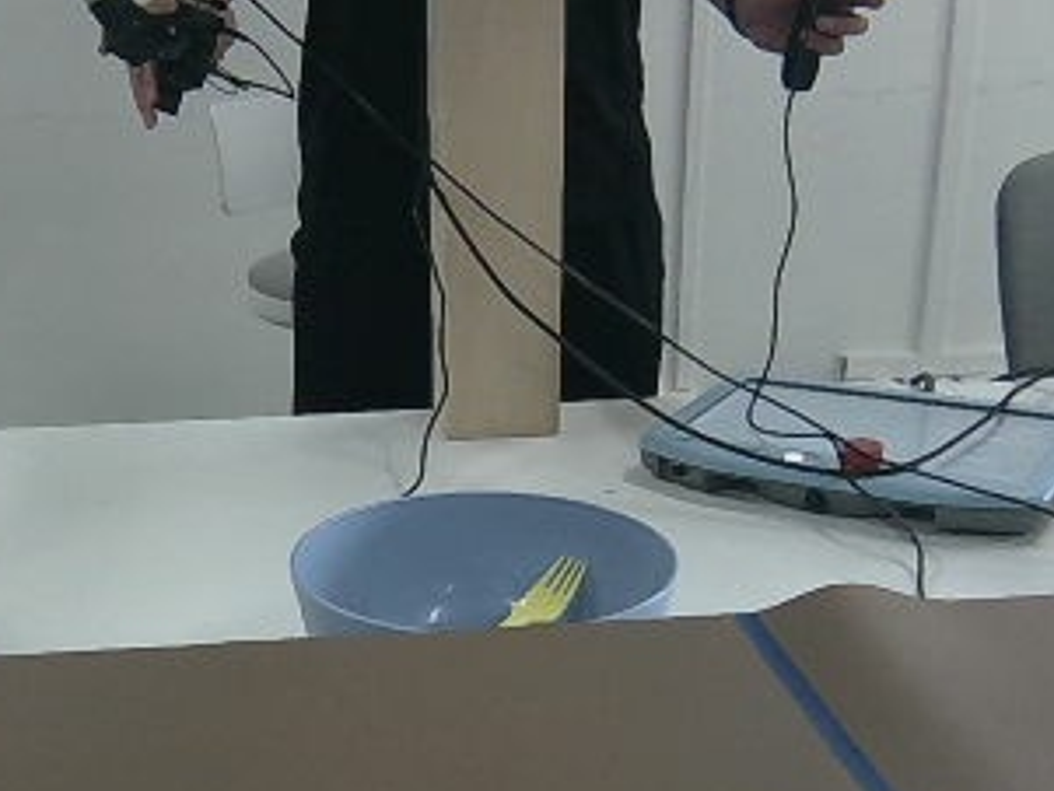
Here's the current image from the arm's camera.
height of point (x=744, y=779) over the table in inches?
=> Its height is 0.0 inches.
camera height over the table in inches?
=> It's 11.9 inches up.
